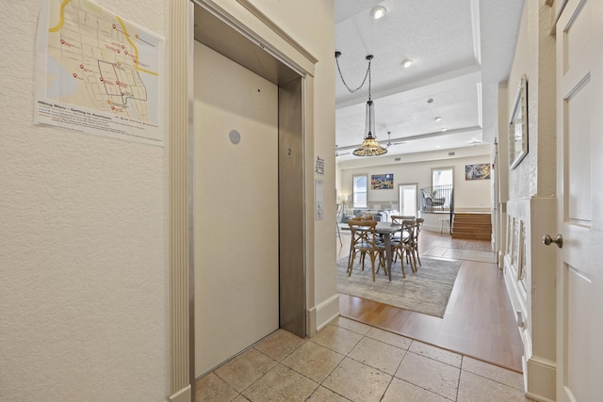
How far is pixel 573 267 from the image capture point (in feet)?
3.42

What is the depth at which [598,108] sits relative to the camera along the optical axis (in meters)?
0.81

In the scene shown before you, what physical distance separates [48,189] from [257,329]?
1.61 metres

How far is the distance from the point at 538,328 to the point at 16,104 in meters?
2.52

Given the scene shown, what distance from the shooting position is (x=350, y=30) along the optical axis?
120 inches

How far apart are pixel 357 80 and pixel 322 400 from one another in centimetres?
467

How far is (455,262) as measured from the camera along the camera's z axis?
4.36m

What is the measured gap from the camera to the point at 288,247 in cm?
200

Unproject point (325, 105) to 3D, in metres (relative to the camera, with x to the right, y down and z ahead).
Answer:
(0.22, -0.87, 2.14)

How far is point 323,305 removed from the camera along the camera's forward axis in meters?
2.08

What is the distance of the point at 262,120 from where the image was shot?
1923 mm

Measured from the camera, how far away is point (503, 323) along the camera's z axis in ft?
7.08

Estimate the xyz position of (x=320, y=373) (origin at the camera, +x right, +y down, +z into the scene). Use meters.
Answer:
(0.12, 1.11, 1.51)

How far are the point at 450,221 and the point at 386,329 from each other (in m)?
7.82

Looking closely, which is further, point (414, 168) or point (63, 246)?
point (414, 168)

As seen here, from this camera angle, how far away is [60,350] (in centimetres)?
79

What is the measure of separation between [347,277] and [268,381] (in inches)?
89.0

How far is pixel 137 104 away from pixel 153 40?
30 centimetres

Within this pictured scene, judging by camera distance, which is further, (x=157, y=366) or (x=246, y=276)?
(x=246, y=276)

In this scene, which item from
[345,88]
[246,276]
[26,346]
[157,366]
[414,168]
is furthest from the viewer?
[414,168]

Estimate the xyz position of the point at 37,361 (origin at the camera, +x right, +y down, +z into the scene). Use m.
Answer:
(-0.84, 0.51, 0.74)

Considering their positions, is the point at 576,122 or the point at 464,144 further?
the point at 464,144

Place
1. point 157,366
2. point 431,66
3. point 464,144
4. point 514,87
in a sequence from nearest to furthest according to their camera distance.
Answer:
point 157,366 < point 514,87 < point 431,66 < point 464,144
